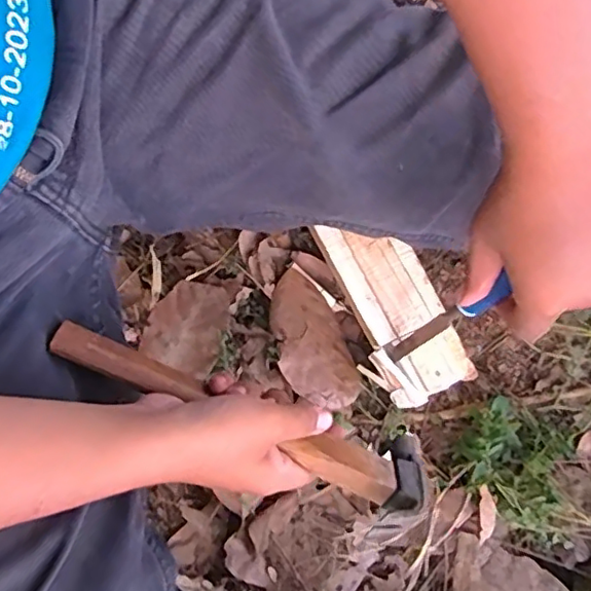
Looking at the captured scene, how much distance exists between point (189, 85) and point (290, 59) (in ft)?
0.222

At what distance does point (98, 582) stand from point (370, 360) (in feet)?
1.042

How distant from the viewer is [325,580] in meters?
0.570

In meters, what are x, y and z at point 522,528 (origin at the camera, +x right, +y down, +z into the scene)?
(0.212, 0.217, 0.578)

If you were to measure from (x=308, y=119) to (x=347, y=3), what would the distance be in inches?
3.58

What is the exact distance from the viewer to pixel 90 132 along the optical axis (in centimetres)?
36.9

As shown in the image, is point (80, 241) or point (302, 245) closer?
point (80, 241)

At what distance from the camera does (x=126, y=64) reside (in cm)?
38.5

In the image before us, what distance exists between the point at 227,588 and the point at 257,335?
0.762 ft

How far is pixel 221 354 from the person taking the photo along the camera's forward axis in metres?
0.591

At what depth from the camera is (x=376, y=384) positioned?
1.967 ft

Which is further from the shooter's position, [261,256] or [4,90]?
[261,256]

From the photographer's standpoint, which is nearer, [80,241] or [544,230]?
[544,230]

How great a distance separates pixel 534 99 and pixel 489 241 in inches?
3.70

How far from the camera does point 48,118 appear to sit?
0.317 metres

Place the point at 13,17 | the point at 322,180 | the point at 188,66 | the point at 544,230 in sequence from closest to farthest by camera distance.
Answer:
the point at 13,17 → the point at 544,230 → the point at 188,66 → the point at 322,180

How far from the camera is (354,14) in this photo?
425 mm

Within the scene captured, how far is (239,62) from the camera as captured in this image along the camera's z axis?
395mm

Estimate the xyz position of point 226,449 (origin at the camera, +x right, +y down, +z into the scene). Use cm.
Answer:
(-4.2, 9.3, 37.7)

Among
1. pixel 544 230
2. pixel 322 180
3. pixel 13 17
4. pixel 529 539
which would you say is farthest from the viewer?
pixel 529 539

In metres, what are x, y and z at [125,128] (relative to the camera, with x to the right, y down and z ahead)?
(-0.111, -0.109, 0.404)

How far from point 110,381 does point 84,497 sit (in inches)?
3.66

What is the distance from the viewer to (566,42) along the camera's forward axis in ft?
0.895
